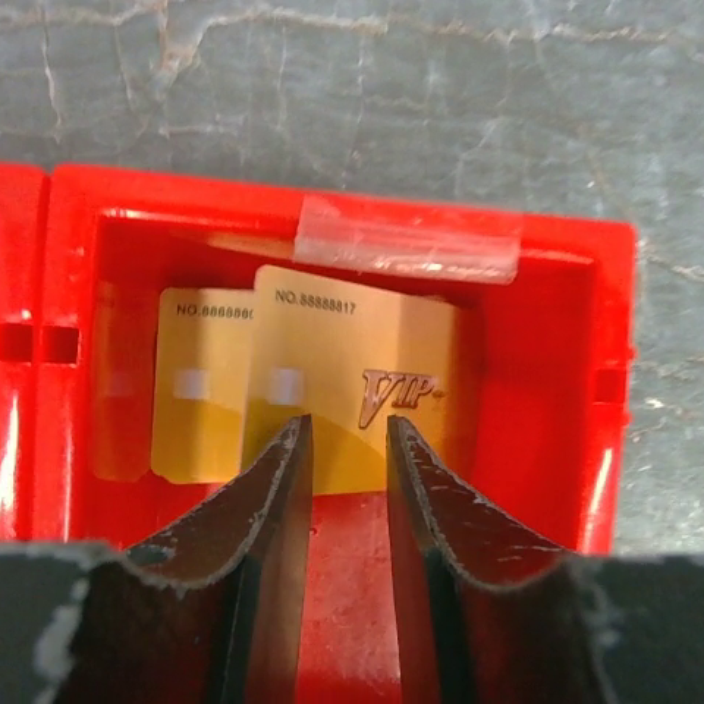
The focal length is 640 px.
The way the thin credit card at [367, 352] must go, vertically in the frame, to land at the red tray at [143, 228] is up.
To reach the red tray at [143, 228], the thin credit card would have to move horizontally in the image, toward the left.
